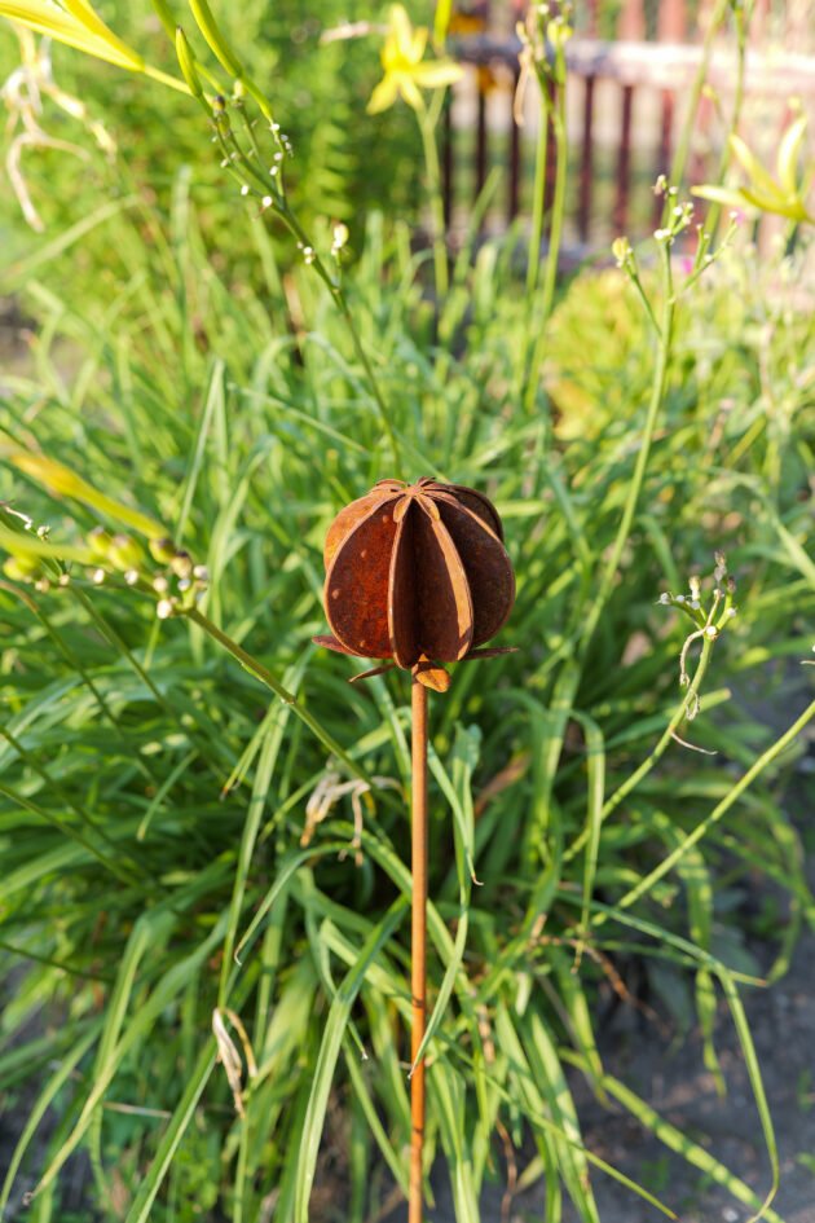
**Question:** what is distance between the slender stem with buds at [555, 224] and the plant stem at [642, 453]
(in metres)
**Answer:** 0.24 m

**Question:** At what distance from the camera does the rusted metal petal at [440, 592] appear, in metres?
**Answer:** 0.89 m

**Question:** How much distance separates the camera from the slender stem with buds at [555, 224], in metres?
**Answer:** 1.29 m

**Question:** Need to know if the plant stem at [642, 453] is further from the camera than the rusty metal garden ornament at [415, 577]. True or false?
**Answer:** true

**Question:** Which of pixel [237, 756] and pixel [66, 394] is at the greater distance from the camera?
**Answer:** pixel [66, 394]

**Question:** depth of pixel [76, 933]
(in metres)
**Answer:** 1.34 m

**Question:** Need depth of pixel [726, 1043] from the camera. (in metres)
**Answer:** 1.48 m

